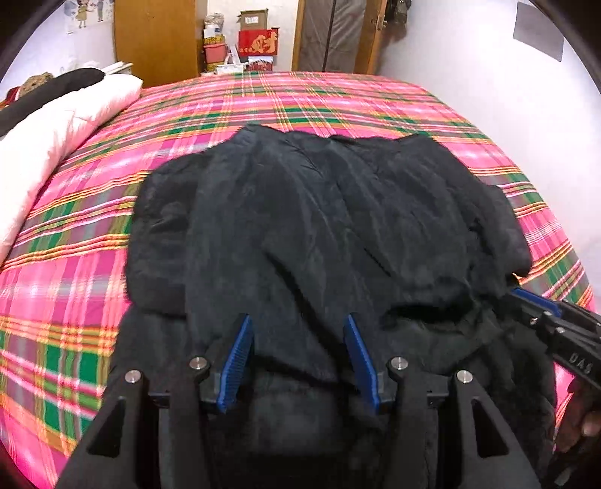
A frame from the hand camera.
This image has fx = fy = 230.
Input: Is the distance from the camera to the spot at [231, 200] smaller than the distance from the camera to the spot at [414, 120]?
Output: Yes.
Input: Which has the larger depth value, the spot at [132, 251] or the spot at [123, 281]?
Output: The spot at [123, 281].
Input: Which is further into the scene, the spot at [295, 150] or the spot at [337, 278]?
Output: The spot at [295, 150].
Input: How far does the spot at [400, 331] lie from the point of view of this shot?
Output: About 0.156 metres.
